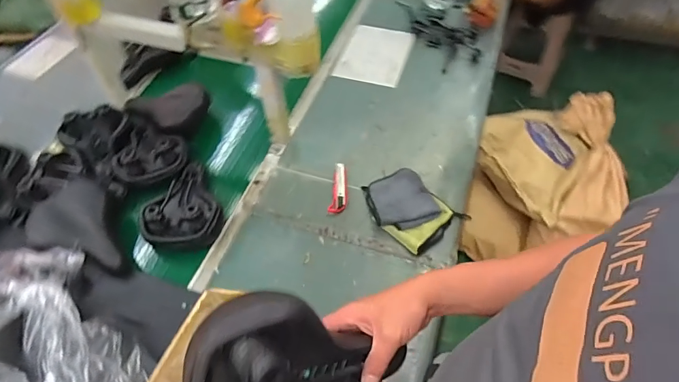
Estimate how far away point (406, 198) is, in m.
0.988
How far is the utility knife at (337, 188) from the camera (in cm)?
104.2
